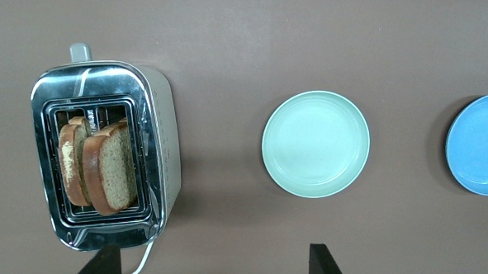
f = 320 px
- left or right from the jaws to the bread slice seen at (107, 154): left
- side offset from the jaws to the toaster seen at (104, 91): left by 15.3cm
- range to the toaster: 39.3cm
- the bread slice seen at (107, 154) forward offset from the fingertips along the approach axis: 22.0cm
